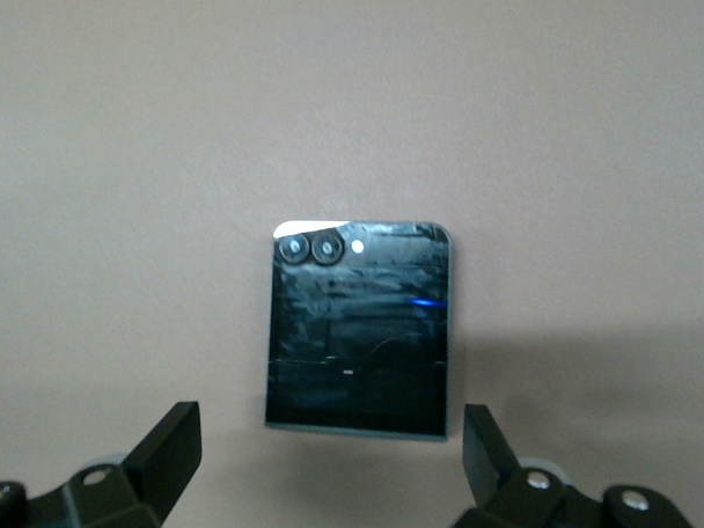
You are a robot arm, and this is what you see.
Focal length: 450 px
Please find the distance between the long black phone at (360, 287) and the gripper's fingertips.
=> 49 mm.
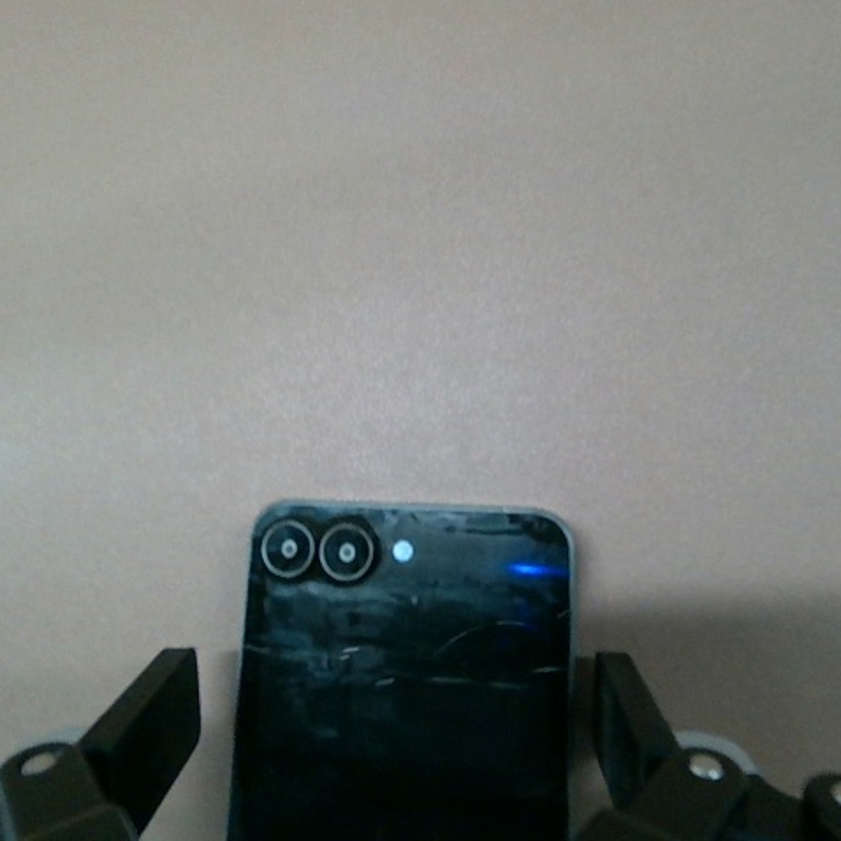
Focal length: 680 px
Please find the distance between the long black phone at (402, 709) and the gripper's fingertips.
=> 18 mm.
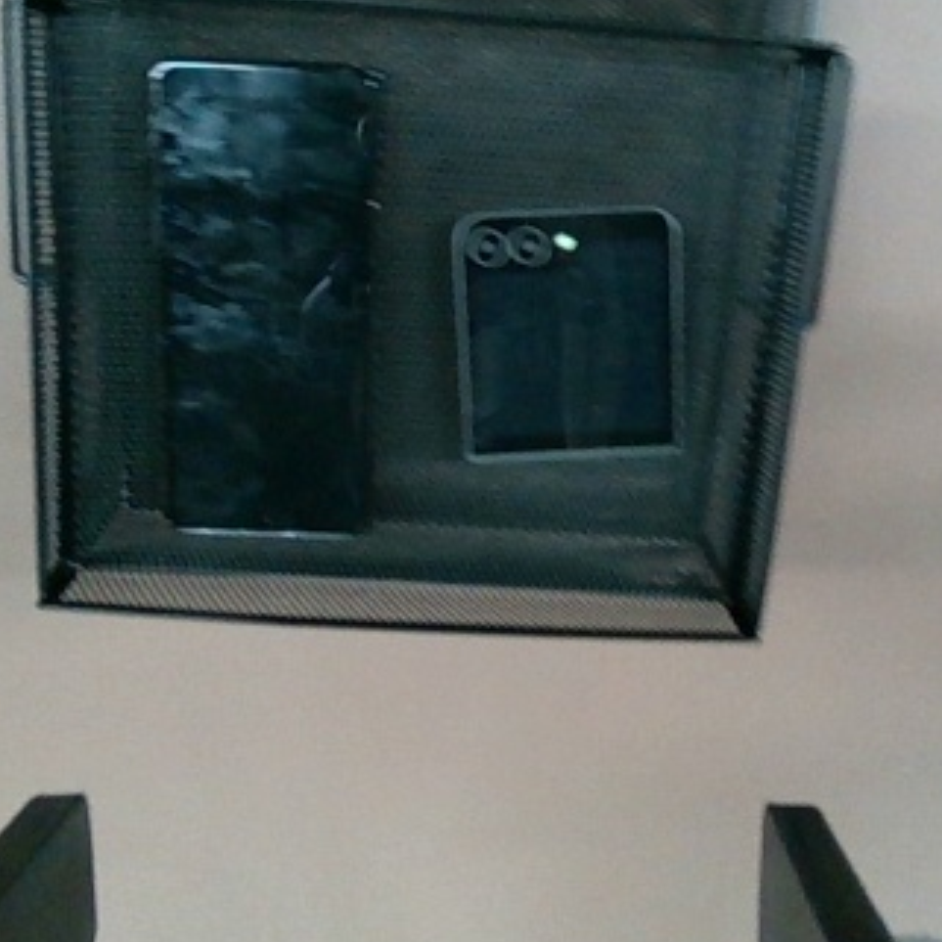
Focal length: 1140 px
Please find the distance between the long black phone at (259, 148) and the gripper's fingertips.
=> 252 mm.
